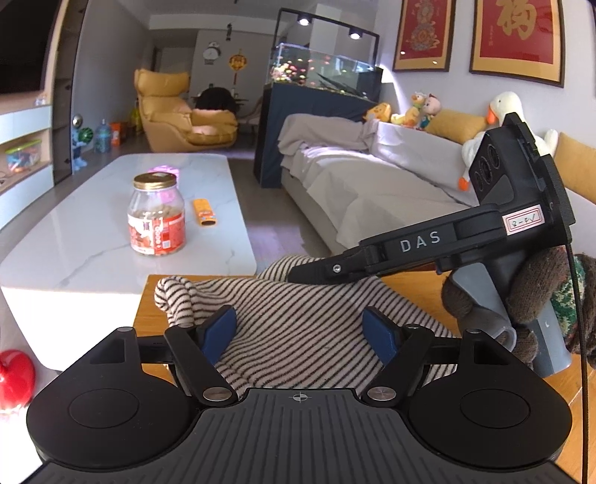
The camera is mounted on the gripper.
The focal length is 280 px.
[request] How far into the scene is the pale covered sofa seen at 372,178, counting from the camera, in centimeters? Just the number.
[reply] 117.8
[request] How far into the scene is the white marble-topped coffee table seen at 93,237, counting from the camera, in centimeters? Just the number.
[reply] 49.7
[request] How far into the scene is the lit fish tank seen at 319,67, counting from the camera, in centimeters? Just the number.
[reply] 200.1
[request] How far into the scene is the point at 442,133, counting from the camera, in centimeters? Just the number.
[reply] 140.9
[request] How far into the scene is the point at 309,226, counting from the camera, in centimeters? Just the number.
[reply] 170.0
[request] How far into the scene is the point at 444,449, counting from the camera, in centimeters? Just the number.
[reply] 3.9
